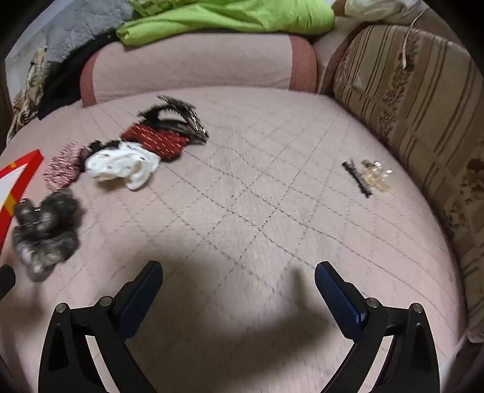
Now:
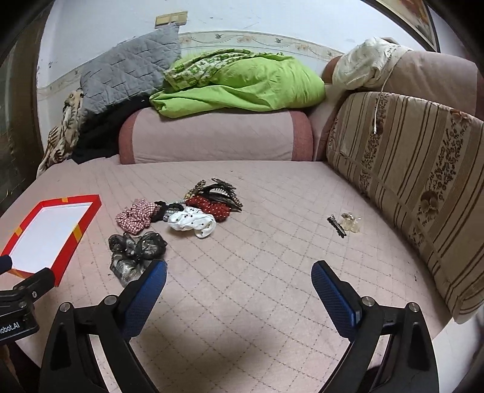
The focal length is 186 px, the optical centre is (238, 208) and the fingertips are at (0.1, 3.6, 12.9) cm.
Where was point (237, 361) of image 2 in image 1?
out of view
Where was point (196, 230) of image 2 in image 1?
[123, 177]
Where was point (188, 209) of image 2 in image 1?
[123, 145]
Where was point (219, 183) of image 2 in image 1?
[171, 103]
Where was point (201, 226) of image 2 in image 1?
[128, 171]
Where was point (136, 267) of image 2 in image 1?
[38, 250]
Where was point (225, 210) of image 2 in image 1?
[176, 143]
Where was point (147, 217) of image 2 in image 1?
[71, 166]
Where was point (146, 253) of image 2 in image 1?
[37, 228]
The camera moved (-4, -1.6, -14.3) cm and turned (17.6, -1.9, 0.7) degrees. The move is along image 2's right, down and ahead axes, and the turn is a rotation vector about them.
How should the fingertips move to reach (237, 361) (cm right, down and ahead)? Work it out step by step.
In image 1: out of view, so can't triangulate
Depth by eye ≈ 15.4 cm
Right of the camera ≈ -0.2 cm
Down from the camera ≈ 16.8 cm
Offset = (right, down, depth) - fingertips = (-0.2, 16.8, 15.4) - (0.1, 3.6, 12.9) = (-0.3, 13.2, 2.5) cm
Between the fingers? no
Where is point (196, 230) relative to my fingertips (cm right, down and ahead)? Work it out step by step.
In image 1: (123, 177)
Lens distortion: too large to triangulate
Depth by eye ≈ 31.8 cm
Right of the camera ≈ -7.4 cm
Down from the camera ≈ 3.7 cm
Offset = (right, down, depth) - fingertips = (-7.4, 3.7, 31.8) - (0.1, 3.6, 12.9) = (-7.5, 0.1, 18.9) cm
Between the fingers? no
